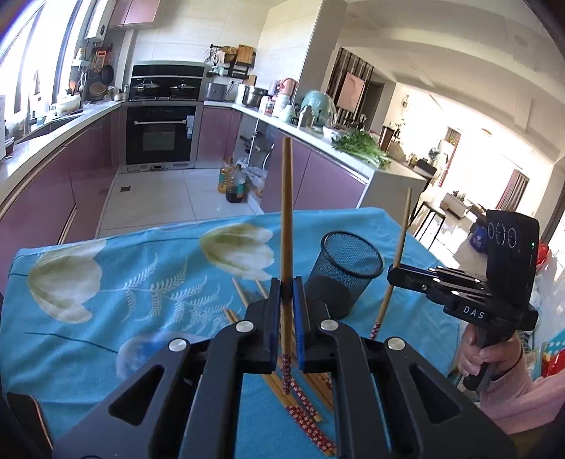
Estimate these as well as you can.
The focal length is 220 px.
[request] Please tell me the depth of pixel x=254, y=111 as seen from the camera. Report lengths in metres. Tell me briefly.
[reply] Somewhere near 1.63 metres.
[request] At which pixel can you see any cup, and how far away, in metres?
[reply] x=348, y=272, 0.23 metres
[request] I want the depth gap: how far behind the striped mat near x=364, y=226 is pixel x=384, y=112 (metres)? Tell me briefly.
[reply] The camera can't see the striped mat from here.
